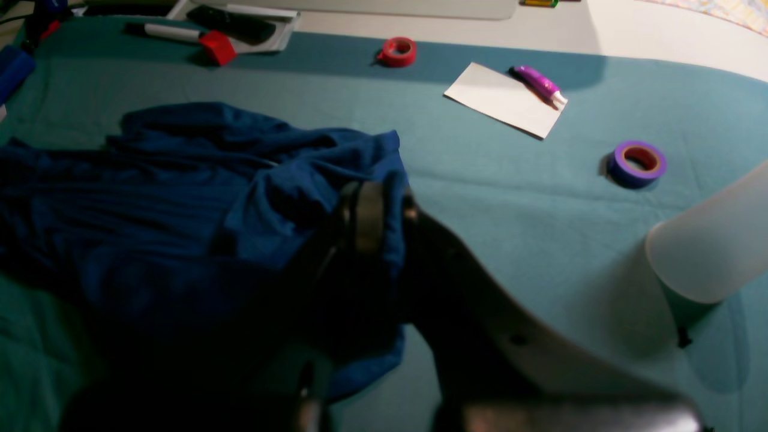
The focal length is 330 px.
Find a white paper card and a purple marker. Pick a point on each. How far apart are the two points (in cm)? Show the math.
White paper card: pixel (483, 89), depth ≈ 42.0 cm
Purple marker: pixel (529, 74), depth ≈ 41.8 cm
Difference in the image plane ≈ 6.1 cm
Depth difference = 42.0 - 41.8 = 0.2 cm
Distance = √(difference in the image plane² + depth difference²) = √(6.1² + 0.2²) = 6.1 cm
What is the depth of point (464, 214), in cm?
33.5
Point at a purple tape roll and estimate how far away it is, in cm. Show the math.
Location: (630, 176)
Edges: (618, 146), (653, 181)
Size in pixels = √((653 - 618)² + (181 - 146)²) = 49 px
Actual size ≈ 4.9 cm
Depth = focal length × actual size / size in pixels = 330 × 4.9 / 49 = 33.0 cm
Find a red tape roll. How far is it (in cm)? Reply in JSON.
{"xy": [396, 56], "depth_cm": 43.9}
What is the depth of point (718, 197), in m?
0.25
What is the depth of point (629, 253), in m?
0.31
